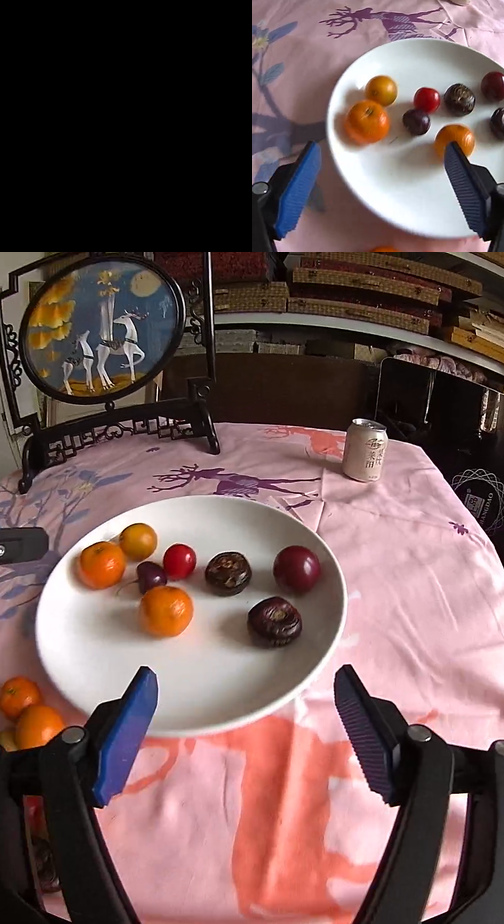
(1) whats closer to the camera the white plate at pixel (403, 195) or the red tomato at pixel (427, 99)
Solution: Of the white plate at pixel (403, 195) and the red tomato at pixel (427, 99), the camera is closer to the white plate.
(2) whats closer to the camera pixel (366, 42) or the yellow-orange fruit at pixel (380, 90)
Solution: Of pixel (366, 42) and the yellow-orange fruit at pixel (380, 90), the camera is closer to the yellow-orange fruit at pixel (380, 90).
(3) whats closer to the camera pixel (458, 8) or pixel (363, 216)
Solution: Of pixel (458, 8) and pixel (363, 216), the camera is closer to pixel (363, 216).
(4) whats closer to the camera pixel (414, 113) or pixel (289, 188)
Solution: Of pixel (414, 113) and pixel (289, 188), the camera is closer to pixel (289, 188).
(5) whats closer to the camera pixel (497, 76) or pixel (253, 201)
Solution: Of pixel (497, 76) and pixel (253, 201), the camera is closer to pixel (253, 201).
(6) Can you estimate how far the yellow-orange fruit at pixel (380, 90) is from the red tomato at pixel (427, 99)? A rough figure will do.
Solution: Straight-line distance, the red tomato at pixel (427, 99) to the yellow-orange fruit at pixel (380, 90): 53 mm.
